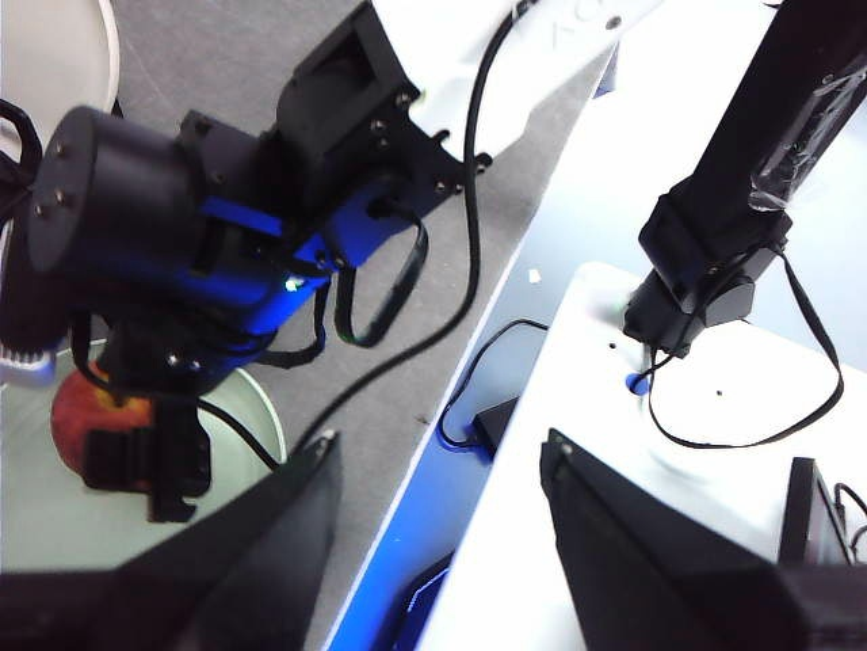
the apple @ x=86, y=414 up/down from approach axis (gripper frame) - Down 85 mm
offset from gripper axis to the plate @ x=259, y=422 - Left 131 mm; down 144 mm
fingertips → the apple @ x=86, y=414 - 275 mm
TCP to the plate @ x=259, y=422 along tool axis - 278 mm
